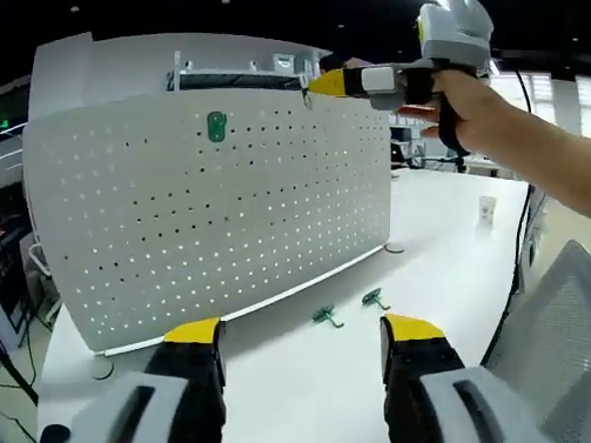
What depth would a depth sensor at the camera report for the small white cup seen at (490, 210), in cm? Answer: Around 66.3 cm
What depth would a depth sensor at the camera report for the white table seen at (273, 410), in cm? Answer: Around 22.9 cm
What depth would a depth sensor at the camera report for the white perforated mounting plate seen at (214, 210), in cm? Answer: Around 34.8 cm
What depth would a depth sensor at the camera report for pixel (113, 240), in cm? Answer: Around 26.9 cm
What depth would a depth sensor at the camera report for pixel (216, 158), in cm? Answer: Around 33.1 cm
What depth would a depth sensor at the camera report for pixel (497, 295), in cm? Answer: Around 34.2 cm
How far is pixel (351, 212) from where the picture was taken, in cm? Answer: Around 52.1 cm
